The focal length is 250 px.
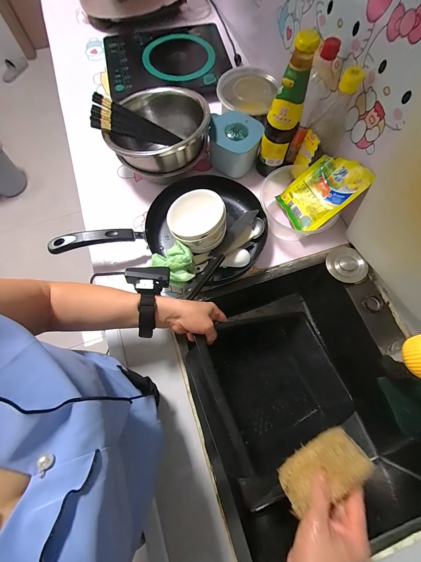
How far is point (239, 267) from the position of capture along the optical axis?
1.757 ft

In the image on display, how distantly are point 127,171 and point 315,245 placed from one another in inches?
18.89

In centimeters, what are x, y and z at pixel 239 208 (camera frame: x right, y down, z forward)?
(7.0, -17.2, 59.9)

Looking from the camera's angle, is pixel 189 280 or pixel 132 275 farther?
pixel 189 280

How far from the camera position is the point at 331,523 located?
271 mm

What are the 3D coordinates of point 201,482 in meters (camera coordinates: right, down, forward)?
(-0.014, 0.329, 0.411)

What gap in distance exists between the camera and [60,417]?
0.18m

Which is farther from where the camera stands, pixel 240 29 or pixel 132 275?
pixel 240 29

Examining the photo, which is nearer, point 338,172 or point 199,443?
point 199,443

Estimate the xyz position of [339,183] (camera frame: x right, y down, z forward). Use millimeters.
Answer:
(258, -194, 502)

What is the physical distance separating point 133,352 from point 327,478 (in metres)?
0.36

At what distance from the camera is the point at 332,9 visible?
453mm

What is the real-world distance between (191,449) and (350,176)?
58.0cm

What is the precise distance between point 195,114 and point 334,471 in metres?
0.70

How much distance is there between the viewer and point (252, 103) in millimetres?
633

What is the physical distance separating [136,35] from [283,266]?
35.43 inches

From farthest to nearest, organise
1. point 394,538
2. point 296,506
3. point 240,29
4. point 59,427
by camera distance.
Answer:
point 240,29 > point 394,538 > point 296,506 > point 59,427

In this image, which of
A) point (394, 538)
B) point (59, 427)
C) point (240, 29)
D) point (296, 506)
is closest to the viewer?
point (59, 427)

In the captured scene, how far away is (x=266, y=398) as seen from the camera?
517 mm

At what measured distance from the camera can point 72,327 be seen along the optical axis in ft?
1.24

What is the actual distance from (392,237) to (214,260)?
0.35 meters

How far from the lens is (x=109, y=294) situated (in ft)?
1.25

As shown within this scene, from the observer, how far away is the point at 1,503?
0.535ft
